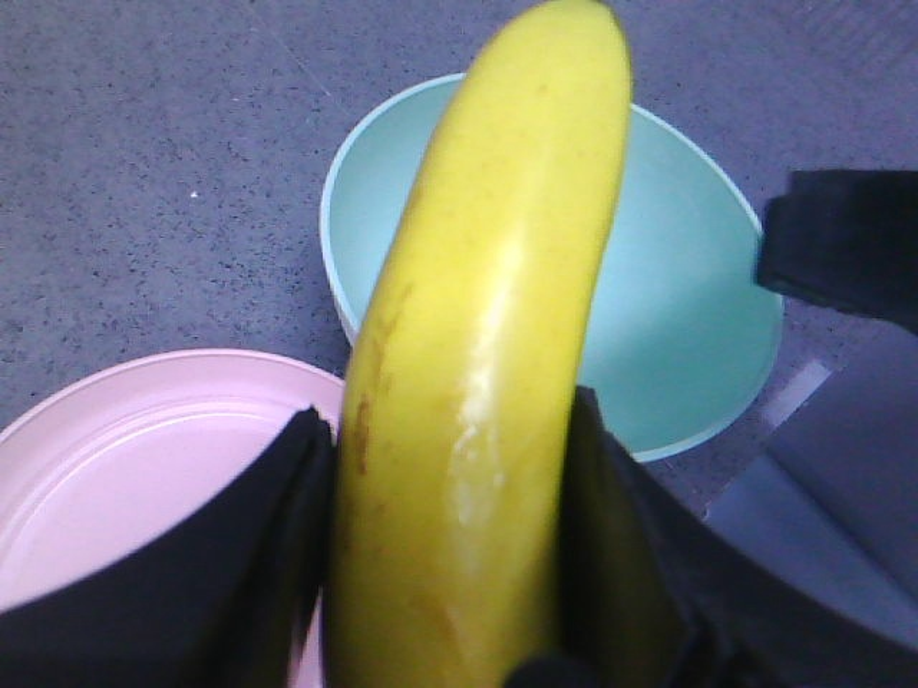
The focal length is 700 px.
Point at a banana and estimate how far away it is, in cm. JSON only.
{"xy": [441, 595], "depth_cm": 9.7}
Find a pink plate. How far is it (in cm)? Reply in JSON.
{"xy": [116, 457], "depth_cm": 30.0}
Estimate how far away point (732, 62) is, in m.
0.553
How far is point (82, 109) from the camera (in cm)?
40.2
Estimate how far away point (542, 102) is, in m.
0.125
